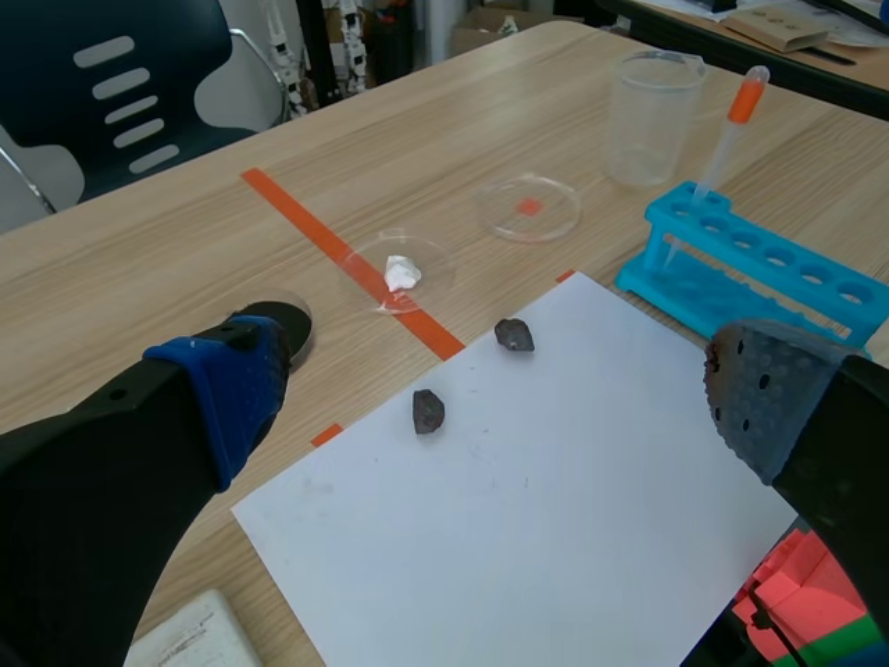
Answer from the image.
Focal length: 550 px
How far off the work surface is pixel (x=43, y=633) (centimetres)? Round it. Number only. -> 22
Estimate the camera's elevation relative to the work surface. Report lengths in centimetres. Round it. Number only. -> 29
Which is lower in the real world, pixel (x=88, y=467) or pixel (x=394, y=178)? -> pixel (x=394, y=178)
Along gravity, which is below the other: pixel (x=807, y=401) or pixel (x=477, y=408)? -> pixel (x=477, y=408)
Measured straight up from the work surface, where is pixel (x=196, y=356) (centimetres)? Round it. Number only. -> 22
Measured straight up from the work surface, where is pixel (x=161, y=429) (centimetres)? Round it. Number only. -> 22
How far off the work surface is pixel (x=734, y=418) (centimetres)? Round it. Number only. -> 20
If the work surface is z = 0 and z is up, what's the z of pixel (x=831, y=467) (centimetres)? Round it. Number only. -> 21
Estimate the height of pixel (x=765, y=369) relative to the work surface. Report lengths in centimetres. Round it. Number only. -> 22
